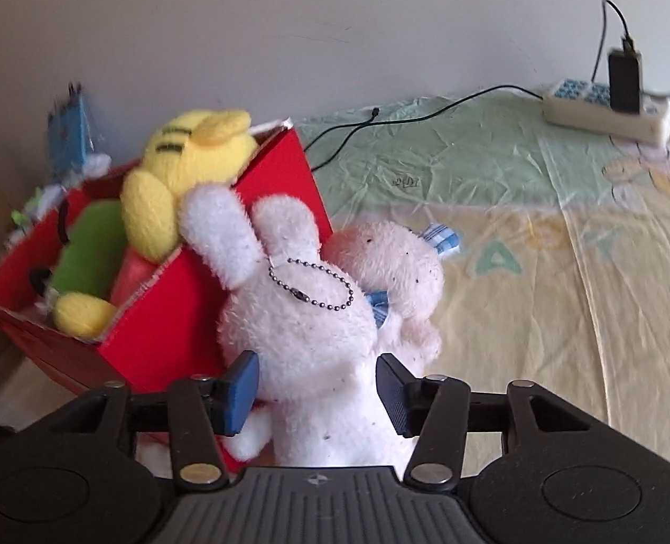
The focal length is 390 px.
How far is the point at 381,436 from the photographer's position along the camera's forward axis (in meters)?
0.176

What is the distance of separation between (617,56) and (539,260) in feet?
0.846

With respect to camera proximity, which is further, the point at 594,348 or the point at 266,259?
the point at 594,348

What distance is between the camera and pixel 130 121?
0.828 metres

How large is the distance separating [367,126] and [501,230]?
1.077ft

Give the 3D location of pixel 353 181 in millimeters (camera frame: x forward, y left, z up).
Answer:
(449, -21, 105)

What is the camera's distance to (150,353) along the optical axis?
0.521 feet

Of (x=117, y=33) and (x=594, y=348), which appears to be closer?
(x=594, y=348)

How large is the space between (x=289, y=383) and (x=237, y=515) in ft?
0.400

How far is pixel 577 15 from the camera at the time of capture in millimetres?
395

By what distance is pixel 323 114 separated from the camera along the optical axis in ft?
2.198

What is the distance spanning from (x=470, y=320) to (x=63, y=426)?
24.3 cm

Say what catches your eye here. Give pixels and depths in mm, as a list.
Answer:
- yellow tiger (185, 175): 190 mm
- sheet (557, 291): 246 mm
- red box (171, 322): 171 mm
- white rabbit (314, 322): 165 mm

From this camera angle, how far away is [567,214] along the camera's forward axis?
29.6 cm

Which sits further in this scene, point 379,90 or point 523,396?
point 379,90

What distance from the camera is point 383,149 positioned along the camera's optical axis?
0.490m

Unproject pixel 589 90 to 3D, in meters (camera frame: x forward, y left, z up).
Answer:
(0.380, -0.321, 0.223)

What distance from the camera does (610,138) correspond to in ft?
1.166
